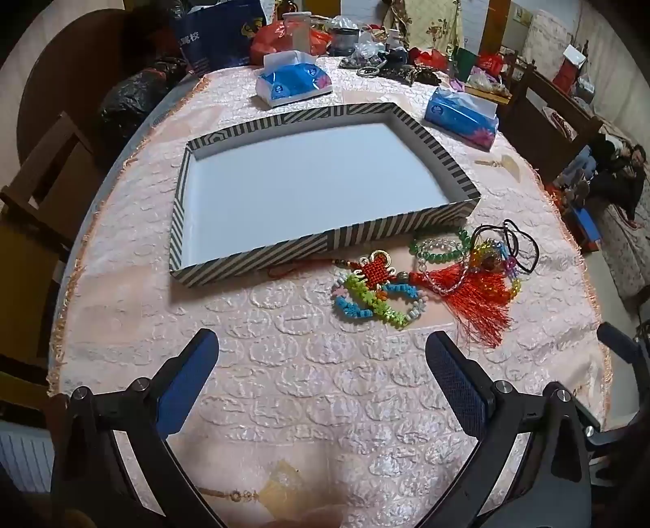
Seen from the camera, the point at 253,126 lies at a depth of 31.4 cm.
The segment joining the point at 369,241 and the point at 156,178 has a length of 33.3 cm.
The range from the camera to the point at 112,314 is 21.2 cm.
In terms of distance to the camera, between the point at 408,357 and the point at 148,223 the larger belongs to the point at 148,223.
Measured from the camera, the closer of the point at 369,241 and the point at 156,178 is the point at 369,241.
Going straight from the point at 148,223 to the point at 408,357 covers 34.0 cm.
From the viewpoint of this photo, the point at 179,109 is 43.7 cm away.
